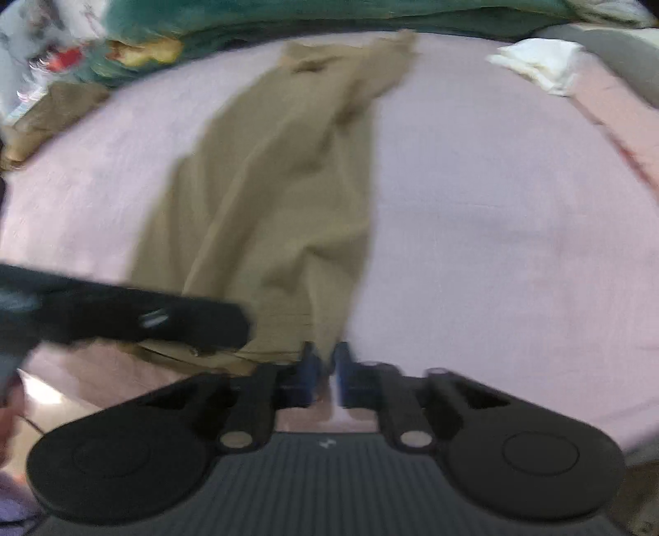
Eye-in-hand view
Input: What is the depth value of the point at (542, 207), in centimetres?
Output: ~21.8 centimetres
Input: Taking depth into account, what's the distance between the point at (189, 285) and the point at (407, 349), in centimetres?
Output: ~14.1 centimetres
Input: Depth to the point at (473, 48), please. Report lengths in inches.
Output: ~20.8 inches
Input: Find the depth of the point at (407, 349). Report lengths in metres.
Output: ~0.172 metres
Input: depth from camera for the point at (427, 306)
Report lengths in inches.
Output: ~7.3 inches
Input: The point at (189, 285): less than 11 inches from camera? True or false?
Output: True
